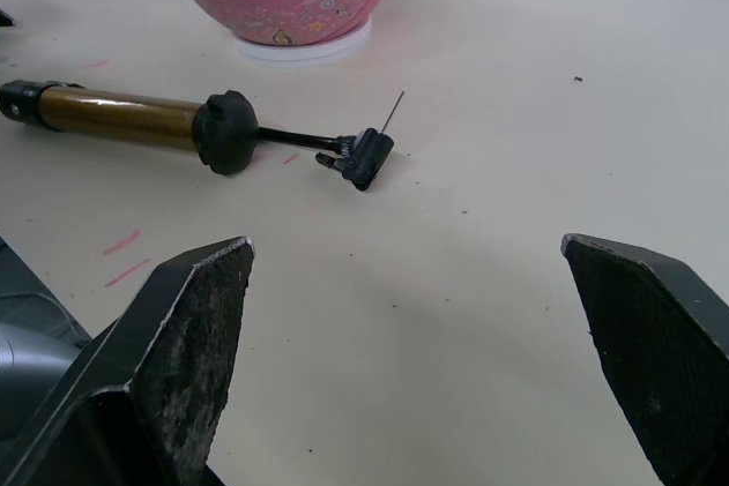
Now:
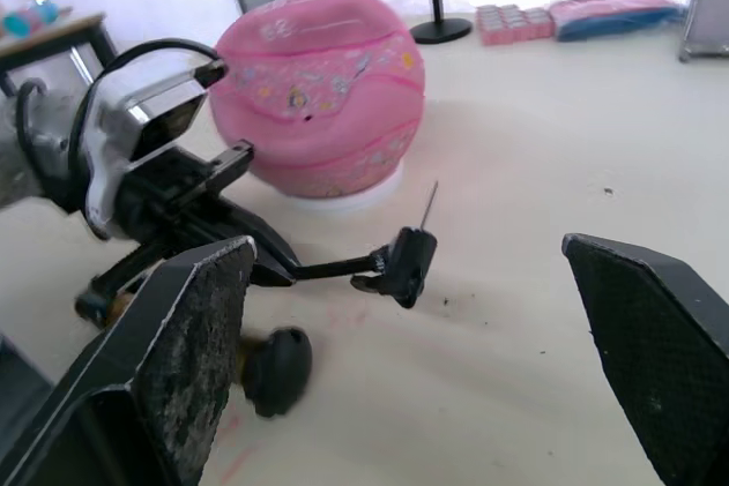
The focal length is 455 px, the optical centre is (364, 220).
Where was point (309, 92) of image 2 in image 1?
out of view
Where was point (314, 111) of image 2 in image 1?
out of view
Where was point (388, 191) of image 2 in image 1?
[341, 49]
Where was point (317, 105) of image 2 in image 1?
out of view
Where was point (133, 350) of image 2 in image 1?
on the gripper
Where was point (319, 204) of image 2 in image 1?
[263, 53]
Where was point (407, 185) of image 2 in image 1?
[362, 47]
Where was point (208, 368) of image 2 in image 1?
on the gripper
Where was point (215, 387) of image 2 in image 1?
on the gripper
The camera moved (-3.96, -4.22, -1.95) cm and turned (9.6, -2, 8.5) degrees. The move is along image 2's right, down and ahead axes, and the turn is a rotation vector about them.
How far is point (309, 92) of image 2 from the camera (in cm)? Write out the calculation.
Match in image 1: out of view, so can't triangulate
Depth ≈ 36.2 cm
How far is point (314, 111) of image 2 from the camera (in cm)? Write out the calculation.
Match in image 1: out of view, so can't triangulate
Depth ≈ 35.1 cm
